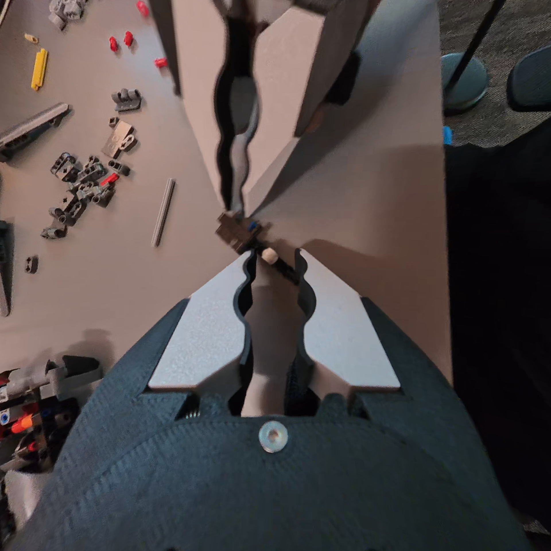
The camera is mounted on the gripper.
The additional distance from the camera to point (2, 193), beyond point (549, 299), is 3.9 inches.
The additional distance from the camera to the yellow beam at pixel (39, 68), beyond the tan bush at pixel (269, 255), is 3.1 inches.
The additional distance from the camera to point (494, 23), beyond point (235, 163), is 28.5 inches.
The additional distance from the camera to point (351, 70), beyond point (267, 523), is 2.9 inches.
